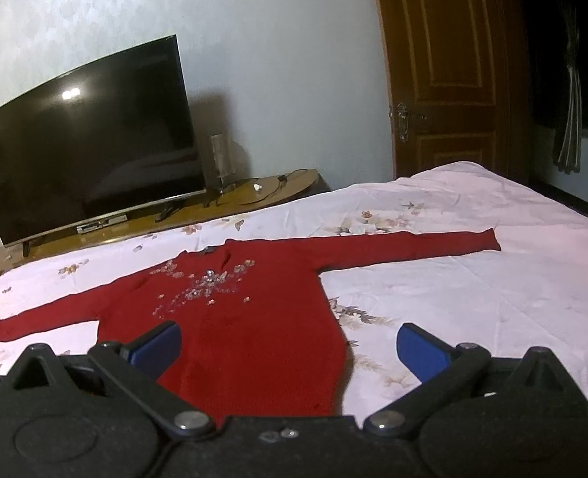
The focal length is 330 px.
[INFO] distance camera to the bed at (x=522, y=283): 490 mm.
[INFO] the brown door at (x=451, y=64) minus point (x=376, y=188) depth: 369 mm.
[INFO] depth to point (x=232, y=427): 54 mm.
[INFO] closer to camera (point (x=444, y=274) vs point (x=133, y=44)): Point (x=444, y=274).
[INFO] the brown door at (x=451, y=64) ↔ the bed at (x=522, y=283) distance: 1384 mm.
